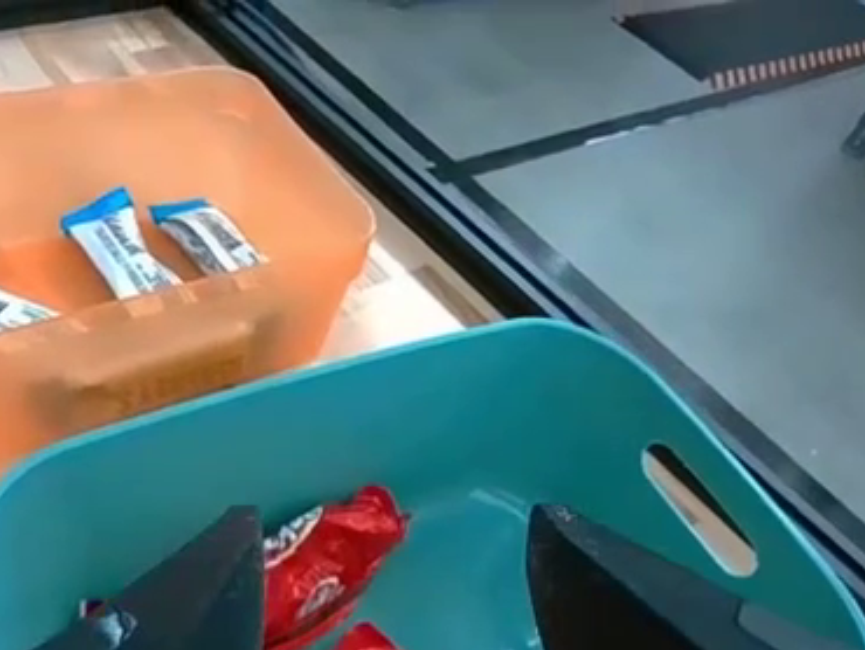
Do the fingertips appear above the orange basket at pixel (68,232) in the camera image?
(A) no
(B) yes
(A)
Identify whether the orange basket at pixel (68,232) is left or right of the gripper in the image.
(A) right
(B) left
(B)
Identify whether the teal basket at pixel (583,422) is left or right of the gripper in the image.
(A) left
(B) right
(B)
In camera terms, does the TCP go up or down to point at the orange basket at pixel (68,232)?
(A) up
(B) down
(A)
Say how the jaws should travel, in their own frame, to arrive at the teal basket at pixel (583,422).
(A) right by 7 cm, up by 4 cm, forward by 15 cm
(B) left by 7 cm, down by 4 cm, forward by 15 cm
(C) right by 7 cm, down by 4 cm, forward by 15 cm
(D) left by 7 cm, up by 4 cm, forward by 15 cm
(C)
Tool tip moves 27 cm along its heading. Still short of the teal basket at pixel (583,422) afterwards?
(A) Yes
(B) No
(B)
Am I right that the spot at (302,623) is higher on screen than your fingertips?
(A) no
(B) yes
(A)
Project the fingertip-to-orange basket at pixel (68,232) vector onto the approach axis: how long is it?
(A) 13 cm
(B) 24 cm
(B)
